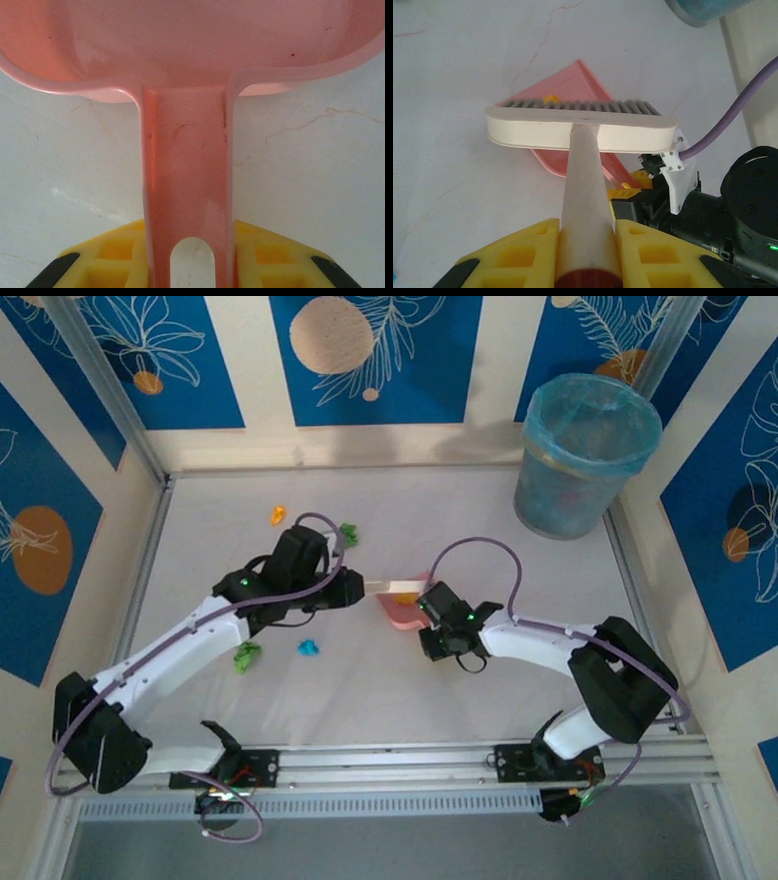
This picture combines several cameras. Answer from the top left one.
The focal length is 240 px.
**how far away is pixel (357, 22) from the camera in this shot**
I'd say 0.088 m.

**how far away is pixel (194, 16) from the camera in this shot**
I'd say 0.102 m.

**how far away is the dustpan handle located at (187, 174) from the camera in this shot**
I'd say 0.070 m.

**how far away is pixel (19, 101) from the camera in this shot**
I'd say 0.111 m.

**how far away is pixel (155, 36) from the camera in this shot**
I'd say 0.104 m.

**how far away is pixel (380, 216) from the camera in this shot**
I'd say 0.101 m.

